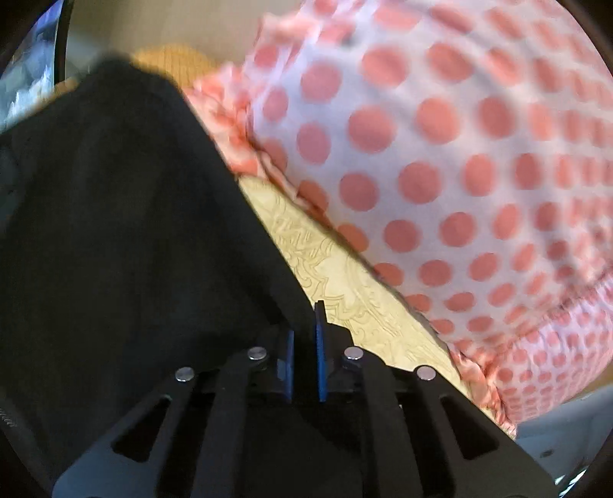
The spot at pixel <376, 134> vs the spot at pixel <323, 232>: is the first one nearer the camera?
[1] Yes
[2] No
1
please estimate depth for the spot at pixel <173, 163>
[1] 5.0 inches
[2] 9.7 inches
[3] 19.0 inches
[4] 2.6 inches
1
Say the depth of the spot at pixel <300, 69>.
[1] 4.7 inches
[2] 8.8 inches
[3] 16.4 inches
1
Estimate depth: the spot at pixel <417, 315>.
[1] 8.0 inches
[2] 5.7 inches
1
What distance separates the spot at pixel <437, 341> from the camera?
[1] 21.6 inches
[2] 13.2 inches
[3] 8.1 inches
3
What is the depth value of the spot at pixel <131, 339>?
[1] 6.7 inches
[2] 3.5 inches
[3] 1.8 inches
2
